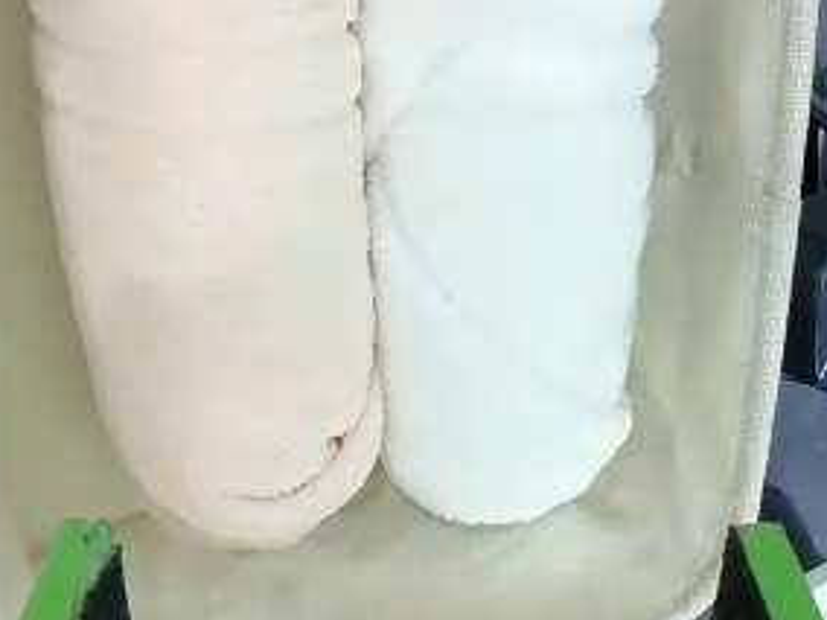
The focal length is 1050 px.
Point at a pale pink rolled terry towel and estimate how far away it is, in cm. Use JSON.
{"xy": [199, 132], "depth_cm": 22.0}
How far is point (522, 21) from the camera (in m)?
0.24
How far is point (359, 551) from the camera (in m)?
0.34
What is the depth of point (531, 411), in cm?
30.0
